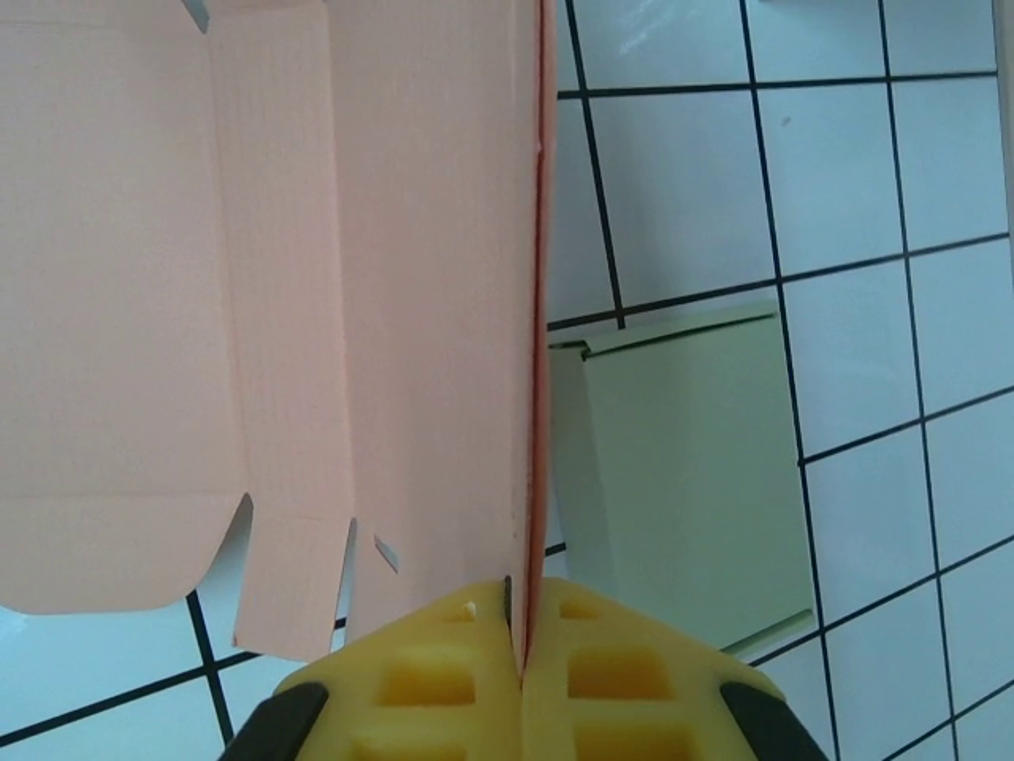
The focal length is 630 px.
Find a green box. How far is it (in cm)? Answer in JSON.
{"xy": [674, 439], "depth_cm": 25.8}
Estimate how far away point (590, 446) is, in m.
0.248
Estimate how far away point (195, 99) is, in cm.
19.5
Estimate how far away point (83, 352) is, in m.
0.194
